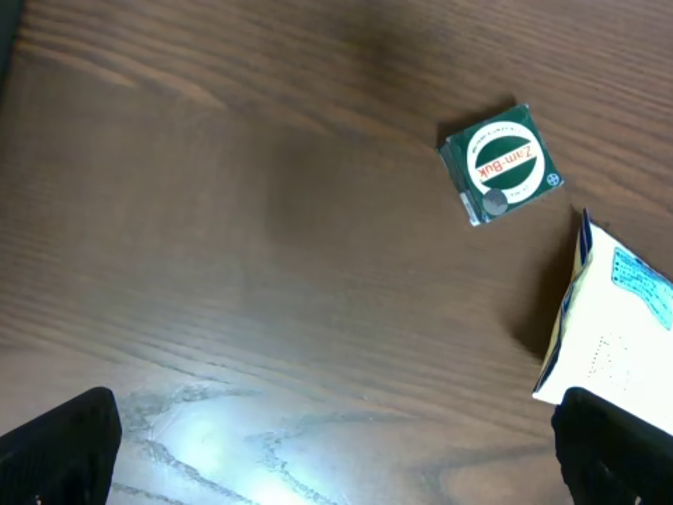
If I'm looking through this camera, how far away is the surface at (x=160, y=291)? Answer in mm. 298
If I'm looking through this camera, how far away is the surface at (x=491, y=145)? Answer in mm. 307
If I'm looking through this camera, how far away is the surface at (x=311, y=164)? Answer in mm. 316
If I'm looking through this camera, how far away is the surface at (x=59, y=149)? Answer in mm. 297
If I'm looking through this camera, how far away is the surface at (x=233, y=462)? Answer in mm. 297
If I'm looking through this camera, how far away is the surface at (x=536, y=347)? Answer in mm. 327
